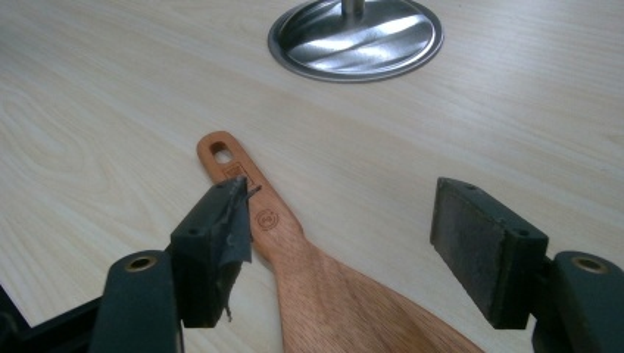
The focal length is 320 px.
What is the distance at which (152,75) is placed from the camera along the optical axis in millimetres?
262

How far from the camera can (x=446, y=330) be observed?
12.1 cm

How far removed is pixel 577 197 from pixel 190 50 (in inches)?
11.64

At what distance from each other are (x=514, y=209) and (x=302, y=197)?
107 millimetres

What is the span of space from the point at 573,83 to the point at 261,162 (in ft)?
0.702

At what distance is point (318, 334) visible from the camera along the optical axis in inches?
4.79

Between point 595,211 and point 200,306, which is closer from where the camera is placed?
point 200,306

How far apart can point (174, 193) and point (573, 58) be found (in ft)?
0.948

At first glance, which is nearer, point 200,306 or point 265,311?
point 200,306

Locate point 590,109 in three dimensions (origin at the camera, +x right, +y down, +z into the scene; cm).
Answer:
(17.4, -4.1, 19.7)

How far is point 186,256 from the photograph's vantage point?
0.217 ft

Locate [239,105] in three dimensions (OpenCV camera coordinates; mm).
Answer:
(-51, -51, 227)

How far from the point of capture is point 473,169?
17.5 cm

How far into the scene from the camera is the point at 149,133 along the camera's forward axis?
217 mm

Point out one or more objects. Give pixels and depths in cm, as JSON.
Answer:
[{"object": "stand", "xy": [358, 37], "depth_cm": 26.1}, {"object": "reddish-brown wooden spatula", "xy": [295, 249], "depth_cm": 14.3}]

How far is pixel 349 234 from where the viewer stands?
6.18 inches

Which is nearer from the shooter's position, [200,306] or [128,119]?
[200,306]

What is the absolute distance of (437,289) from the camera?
13.7cm
